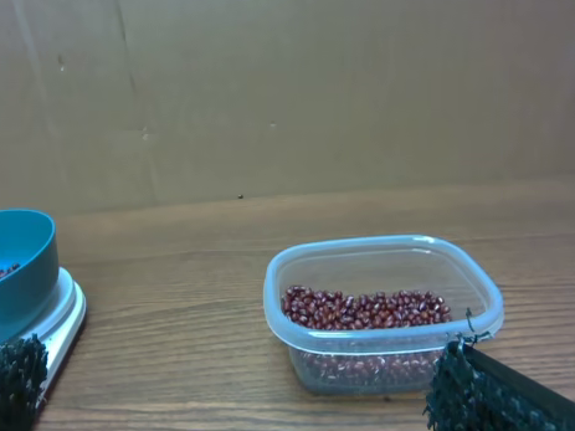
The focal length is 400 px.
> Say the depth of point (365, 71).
~56.8 centimetres
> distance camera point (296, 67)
~55.8 centimetres
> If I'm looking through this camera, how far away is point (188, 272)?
~45.2 centimetres
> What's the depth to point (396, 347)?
~25.6 centimetres
